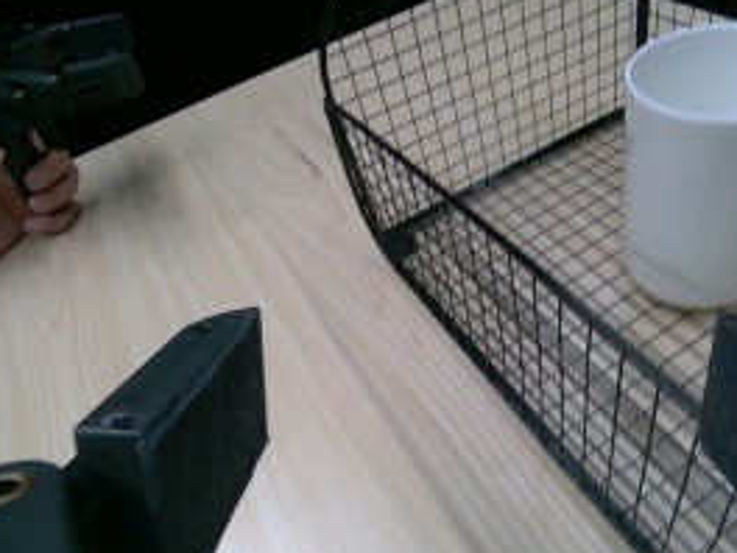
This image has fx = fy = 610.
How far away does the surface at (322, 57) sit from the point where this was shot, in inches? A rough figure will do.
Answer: 11 inches
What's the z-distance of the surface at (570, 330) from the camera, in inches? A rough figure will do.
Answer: 11 inches
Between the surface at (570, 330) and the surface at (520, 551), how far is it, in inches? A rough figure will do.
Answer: 4 inches
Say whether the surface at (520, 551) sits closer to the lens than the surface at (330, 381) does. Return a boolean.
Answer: true
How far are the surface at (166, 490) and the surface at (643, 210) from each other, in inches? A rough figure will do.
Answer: 9 inches
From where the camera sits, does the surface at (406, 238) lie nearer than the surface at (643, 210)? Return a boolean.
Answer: false
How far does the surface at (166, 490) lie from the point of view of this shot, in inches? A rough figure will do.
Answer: 3 inches
